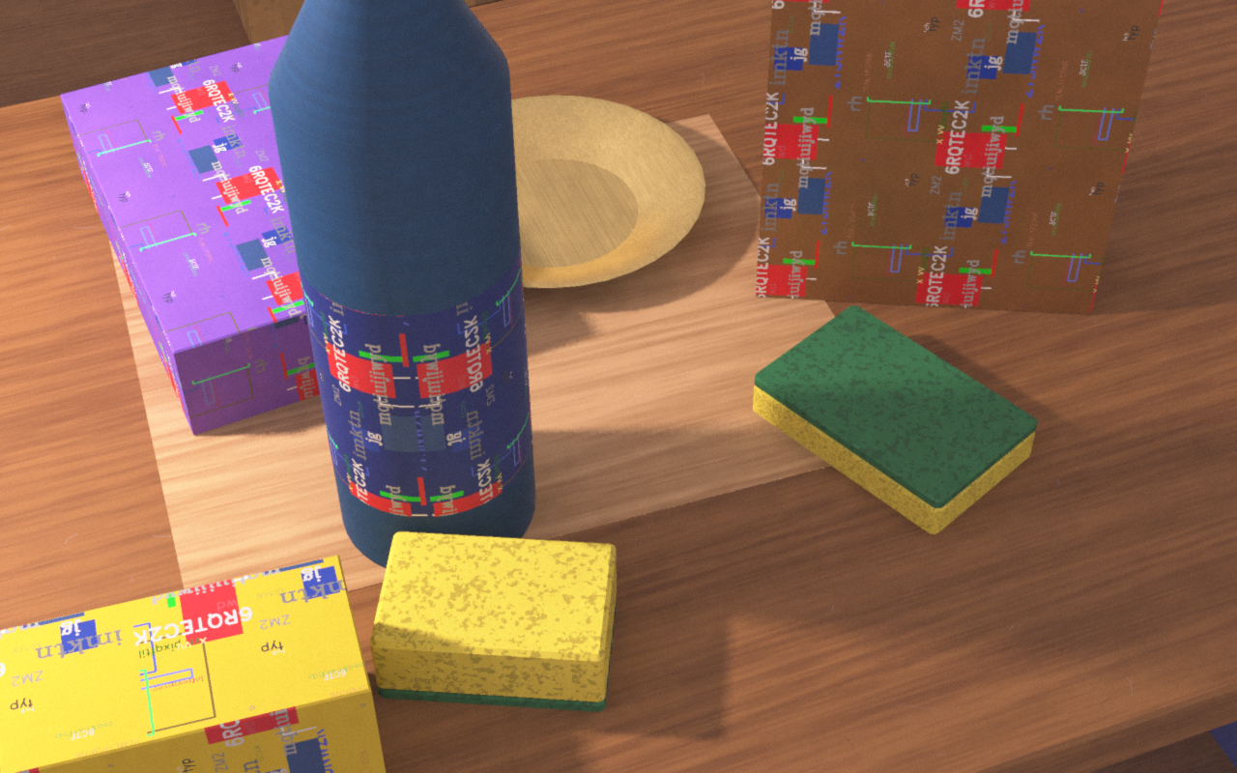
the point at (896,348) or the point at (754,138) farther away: The point at (754,138).
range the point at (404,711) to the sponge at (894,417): 25.8 cm.
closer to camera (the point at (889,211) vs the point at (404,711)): The point at (404,711).
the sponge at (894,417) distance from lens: 83.8 cm.
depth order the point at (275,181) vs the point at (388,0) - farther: The point at (275,181).
